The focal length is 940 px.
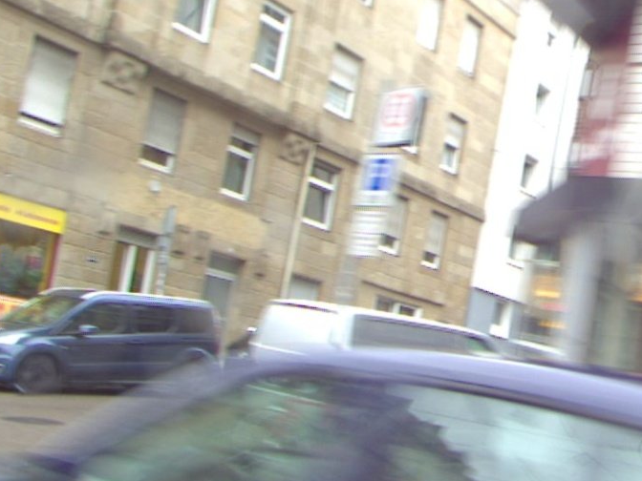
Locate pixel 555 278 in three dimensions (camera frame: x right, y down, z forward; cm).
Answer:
(637, 91, 2530)

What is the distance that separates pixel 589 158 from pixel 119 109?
54.7 ft

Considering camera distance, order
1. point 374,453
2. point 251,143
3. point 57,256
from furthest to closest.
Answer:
point 251,143, point 57,256, point 374,453

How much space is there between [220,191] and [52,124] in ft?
14.5

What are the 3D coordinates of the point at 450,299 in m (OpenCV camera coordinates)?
(4.39, 1.88, 32.32)

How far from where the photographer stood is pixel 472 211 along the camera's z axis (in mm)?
32804

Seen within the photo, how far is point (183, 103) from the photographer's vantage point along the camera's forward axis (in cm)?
2466

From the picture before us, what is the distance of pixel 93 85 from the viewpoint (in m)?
22.8

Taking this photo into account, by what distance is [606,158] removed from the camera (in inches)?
296

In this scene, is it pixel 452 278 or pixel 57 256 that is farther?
pixel 452 278

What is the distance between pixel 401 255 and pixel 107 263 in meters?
10.3

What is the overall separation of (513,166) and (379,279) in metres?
7.69

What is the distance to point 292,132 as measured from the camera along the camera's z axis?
86.6ft

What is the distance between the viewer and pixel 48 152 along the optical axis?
22180 mm

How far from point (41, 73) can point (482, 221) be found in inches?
628

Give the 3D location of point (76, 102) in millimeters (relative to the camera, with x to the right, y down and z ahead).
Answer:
(-4999, -2737, 22570)

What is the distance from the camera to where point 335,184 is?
28513 millimetres

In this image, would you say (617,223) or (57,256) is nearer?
(617,223)

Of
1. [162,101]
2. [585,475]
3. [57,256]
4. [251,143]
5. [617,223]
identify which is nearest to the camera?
[585,475]

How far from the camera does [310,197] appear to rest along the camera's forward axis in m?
31.0

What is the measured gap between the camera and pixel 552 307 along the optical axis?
82.5 feet

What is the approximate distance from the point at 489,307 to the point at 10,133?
17.7 metres

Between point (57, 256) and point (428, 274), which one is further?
point (428, 274)
